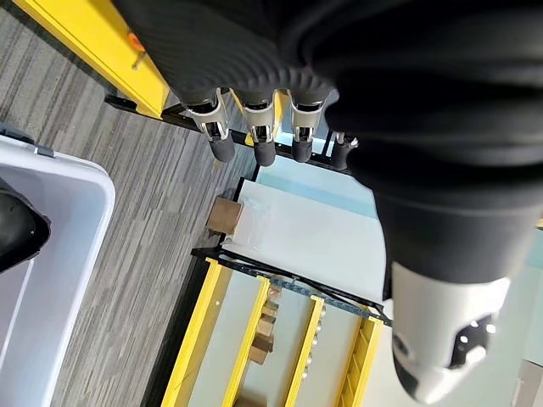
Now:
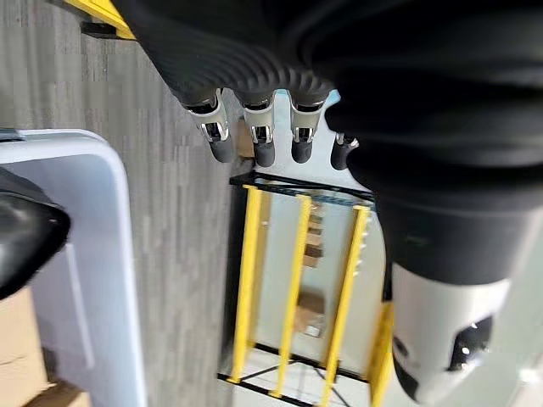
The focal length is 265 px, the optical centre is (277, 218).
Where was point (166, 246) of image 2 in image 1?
[105, 308]
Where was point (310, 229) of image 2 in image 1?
[263, 315]
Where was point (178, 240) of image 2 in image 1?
[120, 304]
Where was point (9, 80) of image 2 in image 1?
[25, 117]
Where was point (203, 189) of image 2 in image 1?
[163, 255]
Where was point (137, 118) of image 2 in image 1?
[125, 176]
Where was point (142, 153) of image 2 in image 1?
[117, 207]
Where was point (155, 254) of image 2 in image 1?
[89, 315]
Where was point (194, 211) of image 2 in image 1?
[147, 276]
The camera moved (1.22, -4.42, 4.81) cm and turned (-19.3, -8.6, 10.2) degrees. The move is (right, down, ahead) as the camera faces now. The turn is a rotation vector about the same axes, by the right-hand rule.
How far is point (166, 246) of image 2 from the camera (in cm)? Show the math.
In image 1: (105, 308)
Lens distortion: small
Corrected for the turn = (105, 308) rotated by (19.3, 8.6, -10.2) degrees = (174, 234)
Parallax in y = 234 - 246 = -12 px
Pixels from centre = 234 - 218 = 16 px
Depth = (focal length · move down - pixels from centre · move ahead) / parallax = (265 · (-4.42) - 16 · 4.81) / (-12) = (-1171.3 - 76.96) / (-12) = -1248.26 / (-12) = 104.0 cm
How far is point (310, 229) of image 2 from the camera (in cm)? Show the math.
In image 1: (263, 315)
Lens distortion: small
Corrected for the turn = (263, 315) rotated by (19.3, 8.6, -10.2) degrees = (311, 220)
Parallax in y = 220 - 229 = -9 px, too small to triangulate
Estimated depth ≈ 164.2 cm
